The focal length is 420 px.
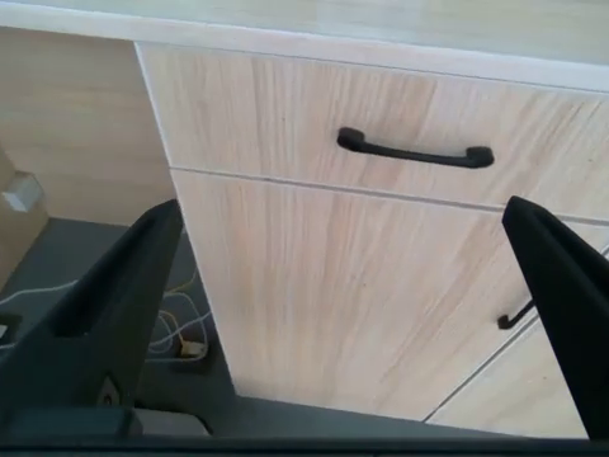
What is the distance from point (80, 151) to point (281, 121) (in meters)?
0.990

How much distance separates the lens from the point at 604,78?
0.288 meters

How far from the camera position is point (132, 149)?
109.9 cm

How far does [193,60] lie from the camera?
310 millimetres

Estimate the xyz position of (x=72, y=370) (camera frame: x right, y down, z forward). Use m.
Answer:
(-0.038, 0.023, 0.069)

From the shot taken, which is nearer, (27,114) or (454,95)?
(454,95)

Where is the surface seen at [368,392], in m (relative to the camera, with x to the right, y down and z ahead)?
(0.137, 0.352, 0.879)

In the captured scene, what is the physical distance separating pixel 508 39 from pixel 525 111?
0.180 feet

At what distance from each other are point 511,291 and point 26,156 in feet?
4.189

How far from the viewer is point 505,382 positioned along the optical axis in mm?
741

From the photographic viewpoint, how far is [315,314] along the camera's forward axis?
24.99 inches

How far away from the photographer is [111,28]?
297 millimetres

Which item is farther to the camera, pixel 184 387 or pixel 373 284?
pixel 184 387

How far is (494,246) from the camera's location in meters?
0.467

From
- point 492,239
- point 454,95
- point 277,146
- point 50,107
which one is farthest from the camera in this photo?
point 50,107

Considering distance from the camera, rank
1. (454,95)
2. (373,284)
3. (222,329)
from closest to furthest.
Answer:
1. (454,95)
2. (373,284)
3. (222,329)

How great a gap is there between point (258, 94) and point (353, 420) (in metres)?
0.902

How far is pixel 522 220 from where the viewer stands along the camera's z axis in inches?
4.50

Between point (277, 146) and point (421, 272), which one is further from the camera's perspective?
point (421, 272)

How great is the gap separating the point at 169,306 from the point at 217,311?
0.604 metres

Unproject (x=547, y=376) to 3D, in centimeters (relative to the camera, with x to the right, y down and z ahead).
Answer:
(41.5, 25.3, 69.0)

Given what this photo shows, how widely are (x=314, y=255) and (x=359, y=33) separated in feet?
0.957

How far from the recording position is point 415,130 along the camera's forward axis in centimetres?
34.3
